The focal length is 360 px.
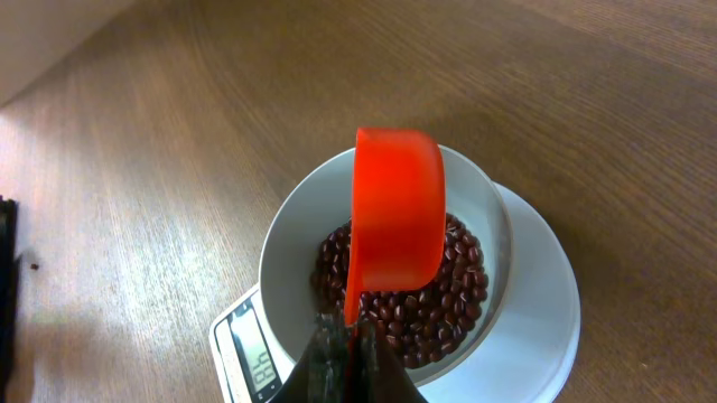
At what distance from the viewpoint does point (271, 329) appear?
163 millimetres

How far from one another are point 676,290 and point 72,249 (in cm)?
52.1

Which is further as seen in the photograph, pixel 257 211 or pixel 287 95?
pixel 287 95

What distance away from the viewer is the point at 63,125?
55.9 centimetres

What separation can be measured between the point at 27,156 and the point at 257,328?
559 millimetres

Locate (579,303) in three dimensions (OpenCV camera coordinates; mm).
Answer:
(114, 52, 183)

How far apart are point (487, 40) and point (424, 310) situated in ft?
0.84

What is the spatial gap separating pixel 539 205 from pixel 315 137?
0.652ft

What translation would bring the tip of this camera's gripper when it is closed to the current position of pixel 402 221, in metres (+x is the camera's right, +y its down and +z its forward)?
(0.013, -0.029, 0.007)

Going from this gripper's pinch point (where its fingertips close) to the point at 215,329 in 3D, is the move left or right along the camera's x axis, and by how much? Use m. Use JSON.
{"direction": "left", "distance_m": 0.100}

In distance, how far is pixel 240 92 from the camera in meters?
0.42

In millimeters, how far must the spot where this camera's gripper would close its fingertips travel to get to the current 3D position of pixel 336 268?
107

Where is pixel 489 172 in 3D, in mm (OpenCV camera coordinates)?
(95, -20, 258)

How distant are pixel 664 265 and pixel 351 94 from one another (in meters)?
0.27

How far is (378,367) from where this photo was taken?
0.213 feet

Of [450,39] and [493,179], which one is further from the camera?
[450,39]

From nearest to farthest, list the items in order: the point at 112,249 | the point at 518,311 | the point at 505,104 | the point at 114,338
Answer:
the point at 518,311, the point at 505,104, the point at 114,338, the point at 112,249

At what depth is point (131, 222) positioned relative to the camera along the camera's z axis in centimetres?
38.0

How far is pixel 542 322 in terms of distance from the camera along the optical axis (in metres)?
0.17

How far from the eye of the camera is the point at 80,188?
0.45 meters

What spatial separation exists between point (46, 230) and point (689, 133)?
2.034ft

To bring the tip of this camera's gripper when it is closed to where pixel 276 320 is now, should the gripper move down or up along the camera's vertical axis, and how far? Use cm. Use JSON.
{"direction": "down", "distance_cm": 2.1}

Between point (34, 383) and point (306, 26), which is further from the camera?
point (306, 26)

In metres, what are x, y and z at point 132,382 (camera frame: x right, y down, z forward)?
(-0.174, 0.142, 0.282)

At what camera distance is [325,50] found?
40.2 cm

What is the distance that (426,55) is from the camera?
1.115ft

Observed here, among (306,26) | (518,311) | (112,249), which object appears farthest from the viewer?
(306,26)
